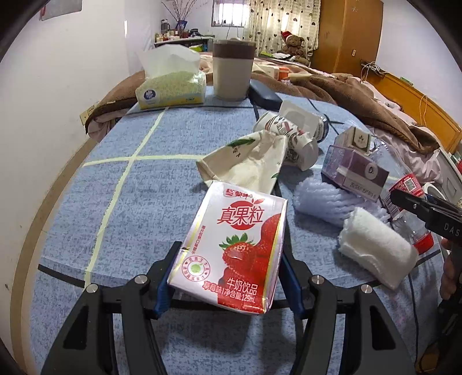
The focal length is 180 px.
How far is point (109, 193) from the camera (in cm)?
15.5
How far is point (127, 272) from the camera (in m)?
0.111
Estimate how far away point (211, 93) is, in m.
0.348
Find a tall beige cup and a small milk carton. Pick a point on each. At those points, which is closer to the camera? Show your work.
Tall beige cup: at (233, 56), depth: about 24.8 cm
Small milk carton: at (227, 263), depth: about 8.3 cm
Depths: 8.3 < 24.8
Closer to the camera: small milk carton
